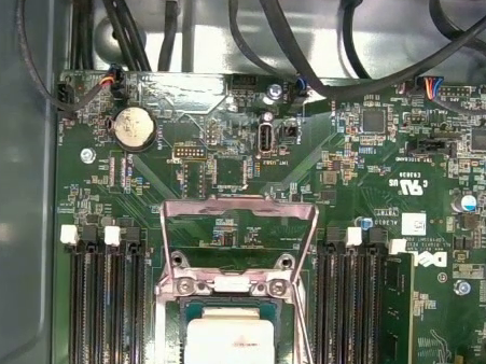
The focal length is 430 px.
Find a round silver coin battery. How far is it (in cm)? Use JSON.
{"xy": [134, 129], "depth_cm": 21.3}
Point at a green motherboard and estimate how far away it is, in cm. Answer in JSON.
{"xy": [236, 158], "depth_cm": 22.1}
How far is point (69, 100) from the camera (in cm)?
21.1
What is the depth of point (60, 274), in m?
0.22
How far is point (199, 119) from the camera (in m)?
0.22
